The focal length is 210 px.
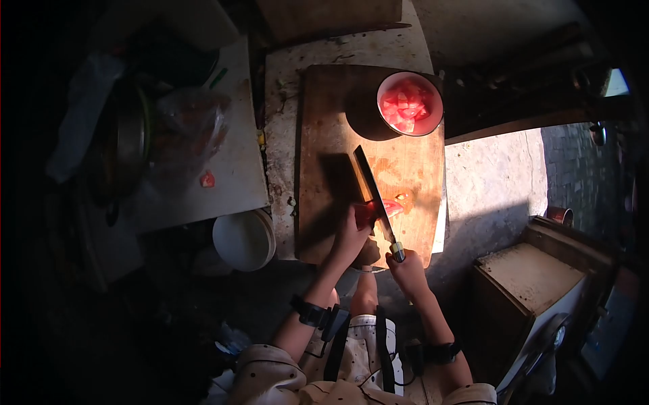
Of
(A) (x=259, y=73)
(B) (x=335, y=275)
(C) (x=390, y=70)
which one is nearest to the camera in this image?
(B) (x=335, y=275)

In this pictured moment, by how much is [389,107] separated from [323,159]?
0.595 ft

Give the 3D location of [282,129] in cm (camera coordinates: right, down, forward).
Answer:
(-11.8, -18.9, 46.2)

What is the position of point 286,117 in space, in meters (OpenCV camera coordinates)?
(-0.109, -0.217, 0.455)

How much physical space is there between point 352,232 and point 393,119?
0.240 meters

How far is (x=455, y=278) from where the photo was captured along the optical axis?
52.97 inches

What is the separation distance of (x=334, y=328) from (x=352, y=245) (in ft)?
0.519

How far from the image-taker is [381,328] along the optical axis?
0.559 meters

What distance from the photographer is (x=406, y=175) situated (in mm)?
449

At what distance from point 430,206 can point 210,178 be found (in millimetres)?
536

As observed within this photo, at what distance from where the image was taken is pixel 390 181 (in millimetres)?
455

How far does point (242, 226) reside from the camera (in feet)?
4.168

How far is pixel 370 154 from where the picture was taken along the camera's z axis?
44.3 cm

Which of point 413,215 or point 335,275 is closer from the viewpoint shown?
point 335,275

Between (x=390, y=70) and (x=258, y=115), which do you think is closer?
(x=390, y=70)

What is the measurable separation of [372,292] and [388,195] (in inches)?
19.87

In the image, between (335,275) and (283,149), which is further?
(283,149)

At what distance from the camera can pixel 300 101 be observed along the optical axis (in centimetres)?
43.9

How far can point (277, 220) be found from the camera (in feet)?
1.657

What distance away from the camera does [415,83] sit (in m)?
0.343

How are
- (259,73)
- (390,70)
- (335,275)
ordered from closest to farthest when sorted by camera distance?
(335,275), (390,70), (259,73)

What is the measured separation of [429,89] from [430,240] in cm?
35.8

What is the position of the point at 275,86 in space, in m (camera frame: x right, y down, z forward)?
(-0.142, -0.308, 0.443)
